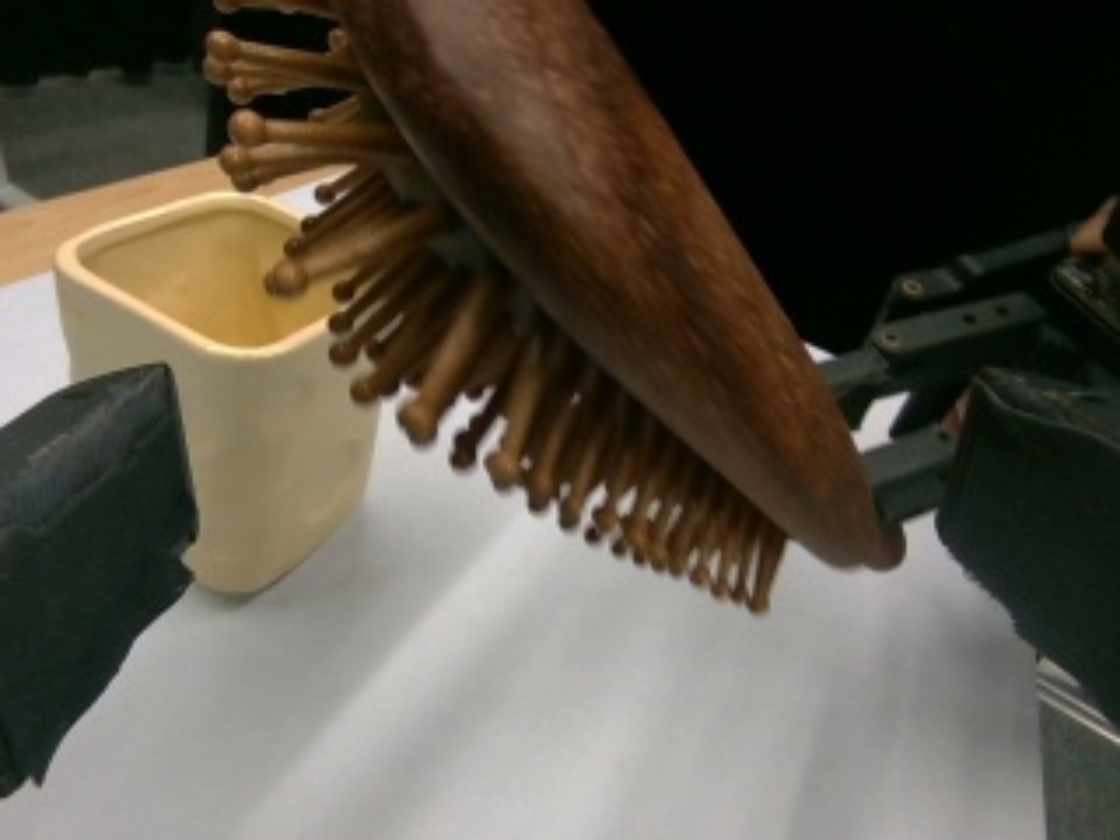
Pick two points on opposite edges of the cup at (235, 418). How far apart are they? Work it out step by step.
Physical size ~ 12.8 cm
Edges: (150, 212), (296, 564)
Size in pixels = sqrt((296 - 150)**2 + (564 - 212)**2) = 381 px
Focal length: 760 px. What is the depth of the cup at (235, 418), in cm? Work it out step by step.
Distance from the camera = focal length * physical size / size in pixels = 760 * 12.8 / 381 = 25.5 cm
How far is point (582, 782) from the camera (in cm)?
24.8
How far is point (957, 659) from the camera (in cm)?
32.6
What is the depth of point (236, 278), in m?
0.281
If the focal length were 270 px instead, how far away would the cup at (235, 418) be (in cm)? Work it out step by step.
Distance from the camera = focal length * physical size / size in pixels = 270 * 12.8 / 381 = 9.1 cm
